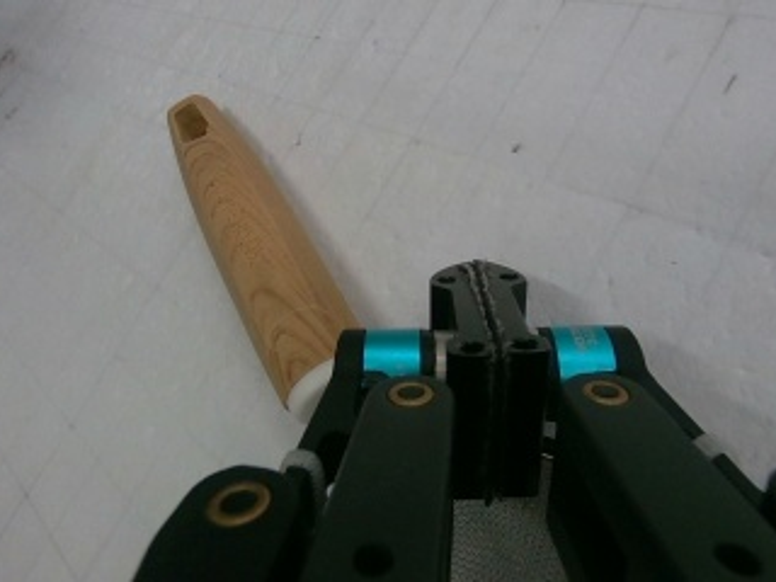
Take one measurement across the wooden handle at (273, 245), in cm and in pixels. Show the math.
True size ≈ 2.3 cm
Endpoints: (222, 270), (305, 230)
Size in pixels = sqrt((305 - 222)^2 + (270 - 230)^2) = 92 px
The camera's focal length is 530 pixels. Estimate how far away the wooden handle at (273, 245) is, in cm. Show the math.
Distance = focal length * true size / size in pixels = 530 * 2.3 / 92 = 13.2 cm
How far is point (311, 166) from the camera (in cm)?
15.0
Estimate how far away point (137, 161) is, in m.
0.193
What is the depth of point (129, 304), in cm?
16.5
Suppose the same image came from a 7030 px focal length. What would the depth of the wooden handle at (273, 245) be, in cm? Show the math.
Distance = focal length * true size / size in pixels = 7030 * 2.3 / 92 = 175.7 cm
